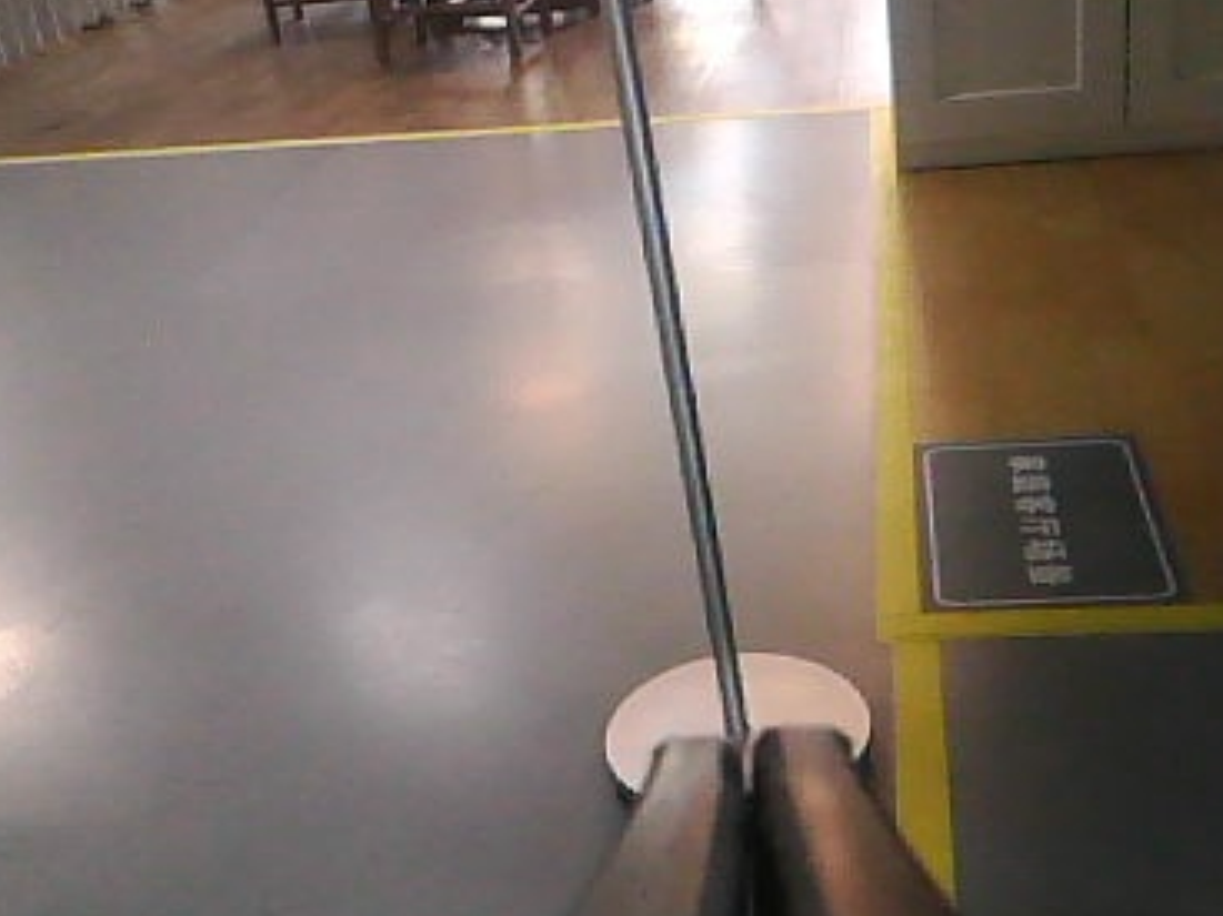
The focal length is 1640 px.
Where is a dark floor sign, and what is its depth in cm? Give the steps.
Pixel: (1044, 524)
Endpoints: (925, 526), (1158, 519)
Size in the image = sqrt((1158 - 925)^2 + (526 - 519)^2) = 233 px
True size: about 29.0 cm
Distance from the camera = focal length * true size / size in the image = 1640 * 29.0 / 233 = 204.1 cm
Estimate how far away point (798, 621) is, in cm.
193.0
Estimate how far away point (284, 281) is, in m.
3.279
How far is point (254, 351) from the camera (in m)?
2.933
